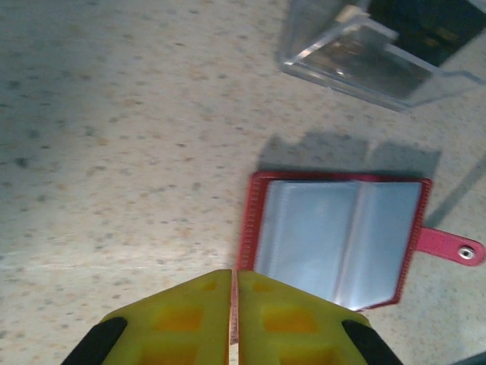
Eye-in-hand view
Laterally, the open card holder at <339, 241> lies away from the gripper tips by 2.6 inches right.
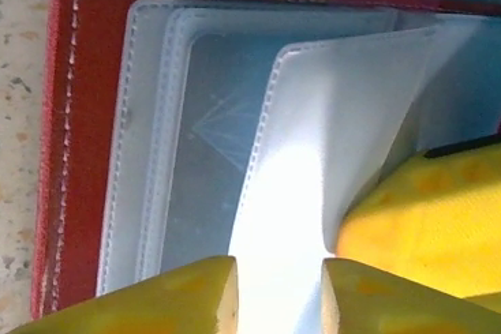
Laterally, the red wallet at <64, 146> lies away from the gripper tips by 1.4 inches left.
